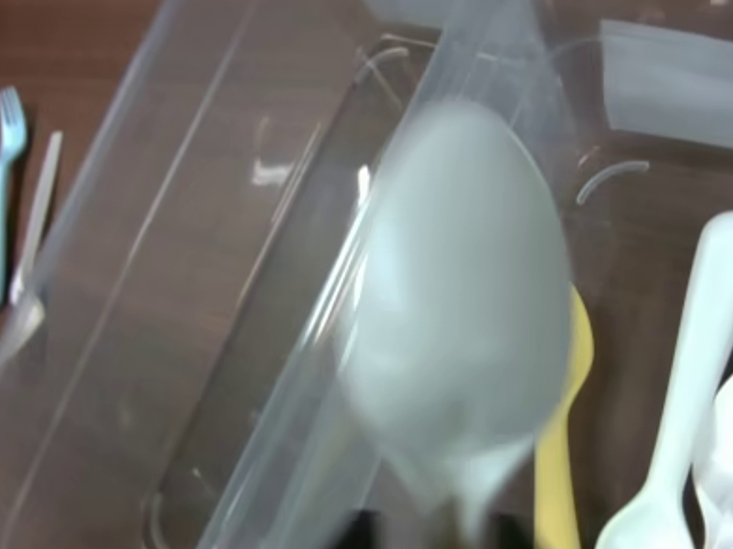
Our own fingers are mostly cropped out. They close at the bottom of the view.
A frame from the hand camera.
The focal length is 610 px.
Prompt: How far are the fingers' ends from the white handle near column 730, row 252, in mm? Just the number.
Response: 169

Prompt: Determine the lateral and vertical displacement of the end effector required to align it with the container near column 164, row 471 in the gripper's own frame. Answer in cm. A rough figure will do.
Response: left: 14 / down: 13

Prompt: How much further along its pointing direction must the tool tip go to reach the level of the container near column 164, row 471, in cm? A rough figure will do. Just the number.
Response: 18

